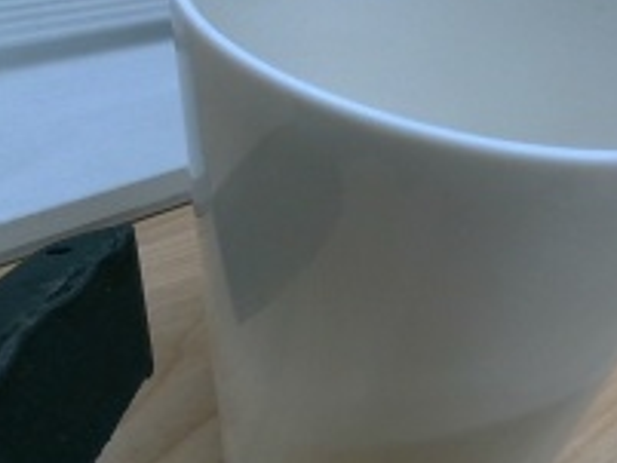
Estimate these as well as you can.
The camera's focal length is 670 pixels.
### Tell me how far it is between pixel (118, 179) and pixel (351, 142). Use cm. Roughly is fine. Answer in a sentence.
Pixel (351, 142) lies at a distance from pixel (118, 179) of about 15 cm.

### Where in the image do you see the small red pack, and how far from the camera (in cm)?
I don't see the small red pack anywhere in the frame.

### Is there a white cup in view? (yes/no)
Yes

